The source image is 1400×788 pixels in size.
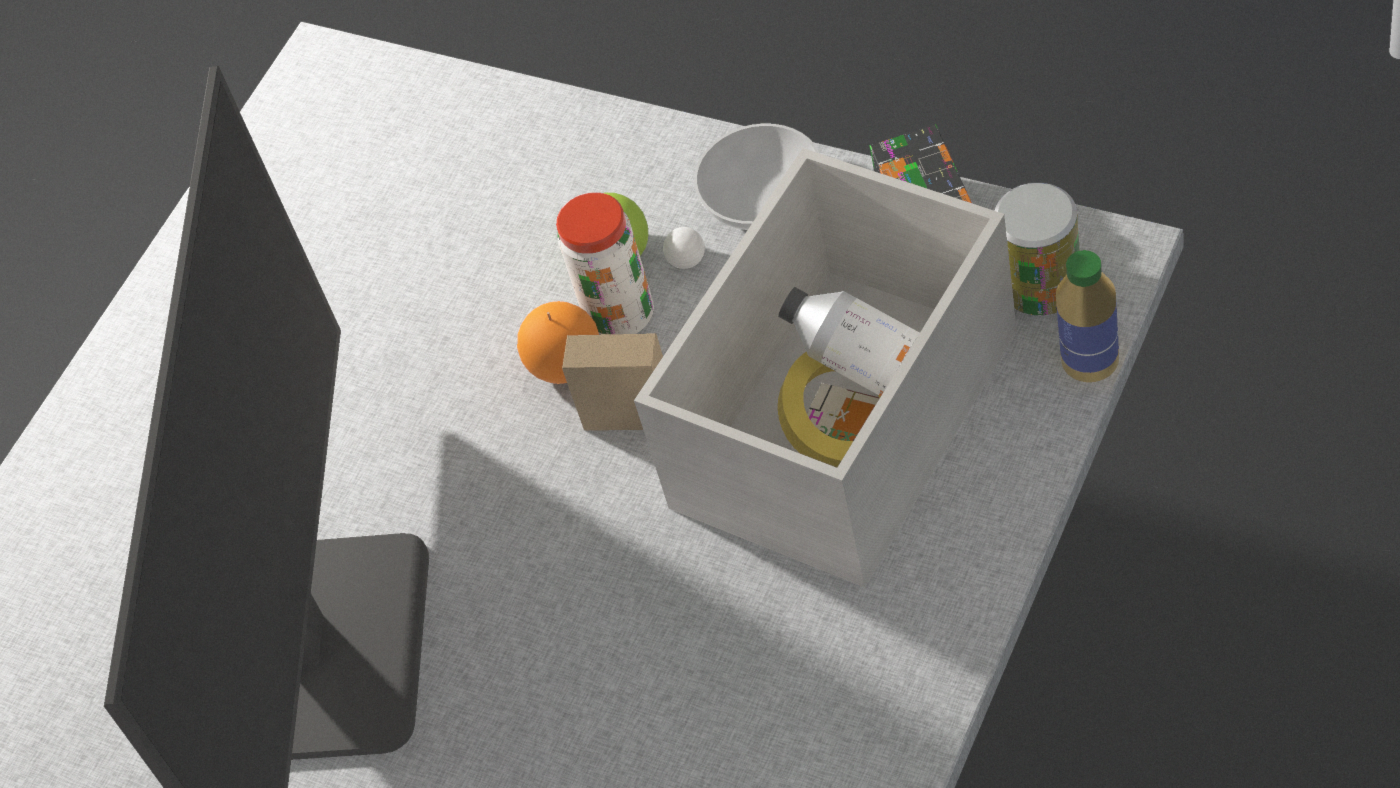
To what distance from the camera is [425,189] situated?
8.438 ft

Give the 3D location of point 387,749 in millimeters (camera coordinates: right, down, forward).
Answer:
(-268, 305, 2197)

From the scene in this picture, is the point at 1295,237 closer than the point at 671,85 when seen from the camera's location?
Yes

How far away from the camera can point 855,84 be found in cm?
346.3

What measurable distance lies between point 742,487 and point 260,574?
413 millimetres

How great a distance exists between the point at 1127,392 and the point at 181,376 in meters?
1.478

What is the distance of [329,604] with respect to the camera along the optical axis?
229.0cm

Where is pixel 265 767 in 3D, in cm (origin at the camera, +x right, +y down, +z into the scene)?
(-34.8, 30.0, 205.7)

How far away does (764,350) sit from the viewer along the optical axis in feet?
7.708

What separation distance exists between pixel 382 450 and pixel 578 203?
0.979ft

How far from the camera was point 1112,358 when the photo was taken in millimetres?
2291

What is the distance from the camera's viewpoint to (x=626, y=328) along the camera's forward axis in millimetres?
2404

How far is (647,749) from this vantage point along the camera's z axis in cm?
216.5

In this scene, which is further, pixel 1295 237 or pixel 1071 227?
pixel 1295 237

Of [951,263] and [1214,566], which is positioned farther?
[1214,566]

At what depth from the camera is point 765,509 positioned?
2201mm

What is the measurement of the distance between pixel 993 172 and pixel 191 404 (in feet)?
5.275
